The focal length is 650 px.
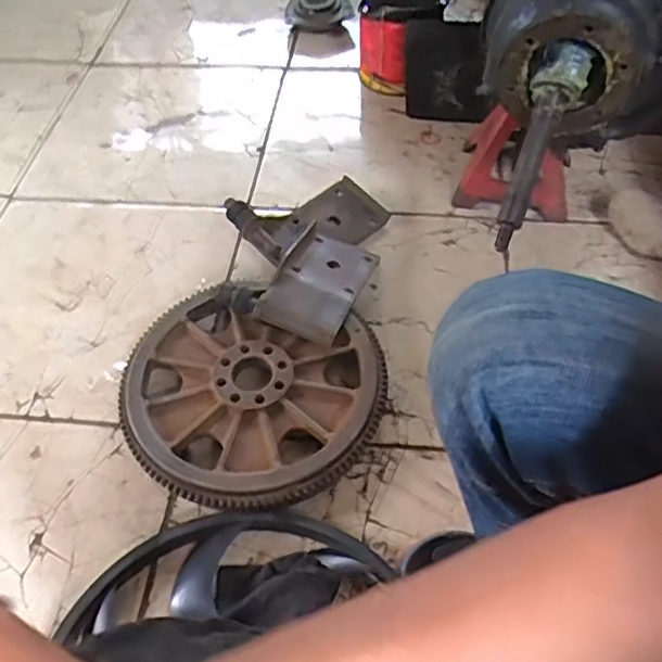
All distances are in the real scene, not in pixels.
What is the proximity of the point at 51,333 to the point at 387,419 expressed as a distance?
475 mm

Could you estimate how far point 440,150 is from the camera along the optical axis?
1.10m

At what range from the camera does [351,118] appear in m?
1.38

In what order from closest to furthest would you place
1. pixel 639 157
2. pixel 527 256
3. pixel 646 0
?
pixel 646 0 → pixel 527 256 → pixel 639 157

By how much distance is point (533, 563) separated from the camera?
10.43 inches

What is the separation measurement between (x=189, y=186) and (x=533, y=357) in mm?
855

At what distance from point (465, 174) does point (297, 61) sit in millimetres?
485

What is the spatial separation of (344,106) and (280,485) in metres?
0.91

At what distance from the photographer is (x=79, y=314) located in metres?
0.91

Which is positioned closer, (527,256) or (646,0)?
(646,0)

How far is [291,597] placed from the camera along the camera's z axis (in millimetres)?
621

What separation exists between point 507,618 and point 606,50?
581 mm

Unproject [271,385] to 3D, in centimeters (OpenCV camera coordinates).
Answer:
(-7.2, 6.6, 78.8)

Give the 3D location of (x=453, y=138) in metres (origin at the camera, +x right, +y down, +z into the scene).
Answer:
(0.208, -0.329, 1.110)

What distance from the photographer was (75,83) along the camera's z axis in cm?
122.2

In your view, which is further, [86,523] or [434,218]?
[434,218]

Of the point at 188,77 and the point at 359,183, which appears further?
the point at 188,77

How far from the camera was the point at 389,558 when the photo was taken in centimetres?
70.2

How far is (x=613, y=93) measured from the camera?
66.9cm

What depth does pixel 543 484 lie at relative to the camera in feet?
1.14

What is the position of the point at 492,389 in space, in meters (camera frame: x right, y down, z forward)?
(0.081, 0.029, 0.328)

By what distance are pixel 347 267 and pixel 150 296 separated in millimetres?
288

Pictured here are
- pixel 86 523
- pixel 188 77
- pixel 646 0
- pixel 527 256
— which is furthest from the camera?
pixel 188 77
